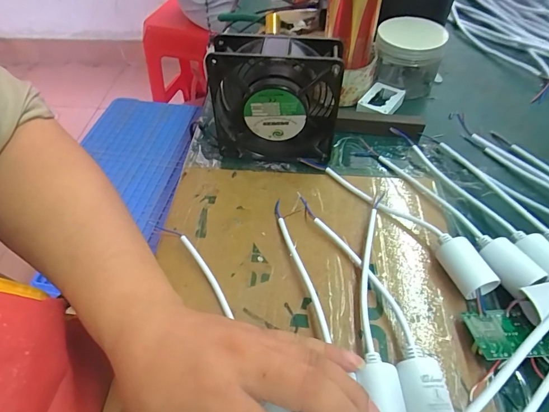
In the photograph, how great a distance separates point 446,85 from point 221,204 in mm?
353

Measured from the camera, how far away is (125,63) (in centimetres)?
192.3

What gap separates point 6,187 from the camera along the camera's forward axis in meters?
0.271

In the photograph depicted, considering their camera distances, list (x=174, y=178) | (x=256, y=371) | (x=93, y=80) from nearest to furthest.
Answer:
(x=256, y=371) → (x=174, y=178) → (x=93, y=80)

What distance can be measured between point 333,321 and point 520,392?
0.133 meters

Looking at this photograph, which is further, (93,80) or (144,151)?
(93,80)

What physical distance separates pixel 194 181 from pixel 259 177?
6.8cm

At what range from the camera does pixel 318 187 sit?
37.9 centimetres

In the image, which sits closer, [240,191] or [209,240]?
[209,240]

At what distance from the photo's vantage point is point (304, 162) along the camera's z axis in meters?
0.398

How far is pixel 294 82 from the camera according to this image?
342 millimetres

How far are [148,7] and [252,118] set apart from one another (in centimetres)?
156.1

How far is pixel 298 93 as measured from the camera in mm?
345

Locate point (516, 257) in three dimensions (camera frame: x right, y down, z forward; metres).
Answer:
(0.189, 0.040, 0.289)

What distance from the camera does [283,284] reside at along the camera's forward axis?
30.6cm

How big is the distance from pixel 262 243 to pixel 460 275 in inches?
6.46

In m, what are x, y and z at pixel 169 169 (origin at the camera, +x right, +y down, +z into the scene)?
(-0.235, -0.081, 0.832)

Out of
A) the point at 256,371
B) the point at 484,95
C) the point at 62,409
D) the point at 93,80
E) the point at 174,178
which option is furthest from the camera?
the point at 93,80

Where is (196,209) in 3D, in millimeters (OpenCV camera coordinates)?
(-76, 3, 362)

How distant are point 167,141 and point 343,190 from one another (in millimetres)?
600

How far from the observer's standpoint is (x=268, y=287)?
30.6 centimetres

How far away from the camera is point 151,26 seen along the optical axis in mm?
1200
